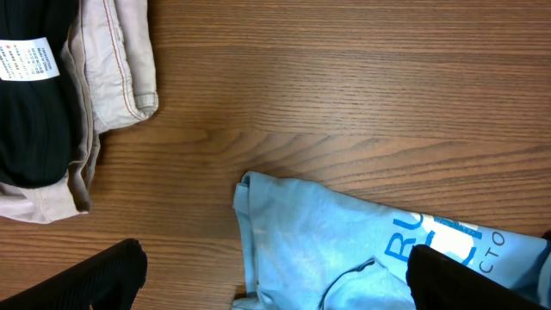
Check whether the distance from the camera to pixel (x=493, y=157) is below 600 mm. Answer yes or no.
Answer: Yes
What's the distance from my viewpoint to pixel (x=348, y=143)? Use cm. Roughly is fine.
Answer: The camera is 30 cm from pixel (x=348, y=143).
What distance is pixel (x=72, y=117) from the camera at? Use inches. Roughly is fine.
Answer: Close to 9 in.
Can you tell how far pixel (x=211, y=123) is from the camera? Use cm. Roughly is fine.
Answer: 30 cm.
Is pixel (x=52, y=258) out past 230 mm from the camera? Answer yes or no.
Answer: Yes
